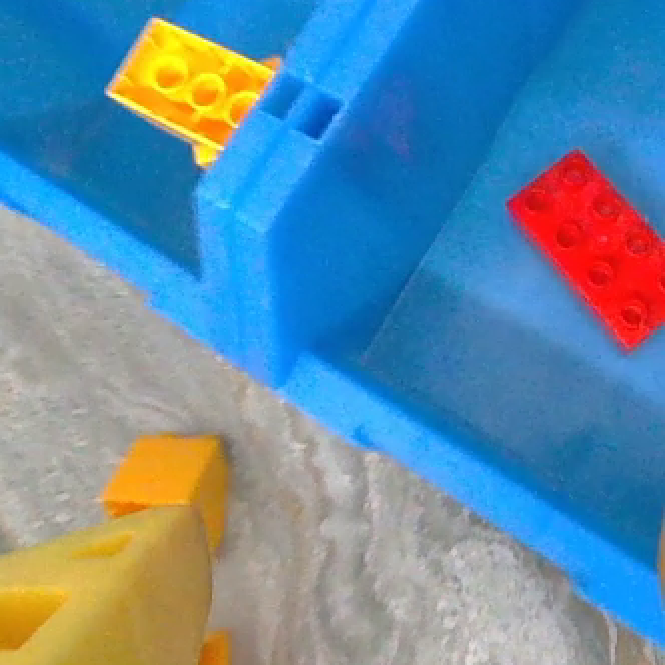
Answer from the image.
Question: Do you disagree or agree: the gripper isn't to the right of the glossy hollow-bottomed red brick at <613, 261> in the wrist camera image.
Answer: Agree

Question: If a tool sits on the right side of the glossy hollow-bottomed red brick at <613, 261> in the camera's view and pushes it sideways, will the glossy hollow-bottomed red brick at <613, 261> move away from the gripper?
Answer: No

